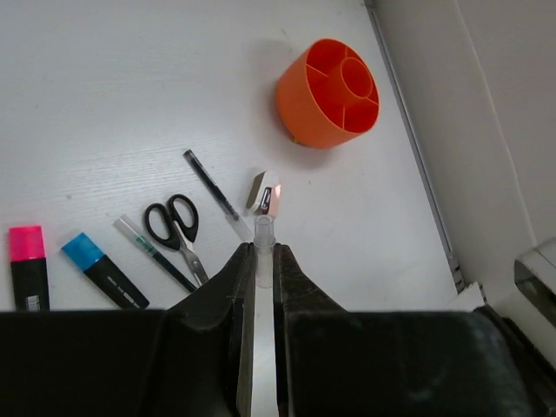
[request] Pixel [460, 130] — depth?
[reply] Looks like 0.720 m.
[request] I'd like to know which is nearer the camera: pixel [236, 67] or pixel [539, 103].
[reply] It's pixel [236, 67].
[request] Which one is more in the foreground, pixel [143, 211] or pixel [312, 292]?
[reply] I'd say pixel [312, 292].
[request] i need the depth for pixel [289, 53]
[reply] Roughly 0.580 m from the viewpoint.
